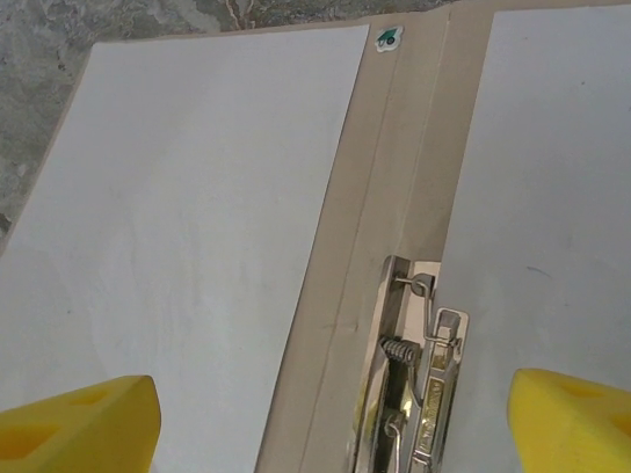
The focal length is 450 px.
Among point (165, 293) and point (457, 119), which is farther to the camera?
point (165, 293)

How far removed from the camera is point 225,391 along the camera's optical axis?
0.660 ft

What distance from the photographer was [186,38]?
26.8 centimetres

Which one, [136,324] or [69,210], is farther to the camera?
[69,210]

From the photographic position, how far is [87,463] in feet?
0.232

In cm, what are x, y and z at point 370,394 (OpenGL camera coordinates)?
(2.0, -5.8, -16.8)

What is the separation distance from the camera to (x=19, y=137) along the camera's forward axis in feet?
1.137

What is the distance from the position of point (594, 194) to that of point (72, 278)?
0.273 m

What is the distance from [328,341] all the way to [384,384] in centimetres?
2.8

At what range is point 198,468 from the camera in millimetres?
200

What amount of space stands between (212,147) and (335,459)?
0.158 metres

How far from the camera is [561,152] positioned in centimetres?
15.1

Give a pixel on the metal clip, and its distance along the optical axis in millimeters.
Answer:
(411, 408), 160 millimeters

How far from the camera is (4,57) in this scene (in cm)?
39.1

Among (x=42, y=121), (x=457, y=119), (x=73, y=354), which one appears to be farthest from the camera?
(x=42, y=121)

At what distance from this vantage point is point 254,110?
0.743ft

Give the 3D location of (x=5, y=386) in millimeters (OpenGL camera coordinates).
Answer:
(-192, -93, -287)

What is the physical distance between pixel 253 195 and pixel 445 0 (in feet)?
0.394
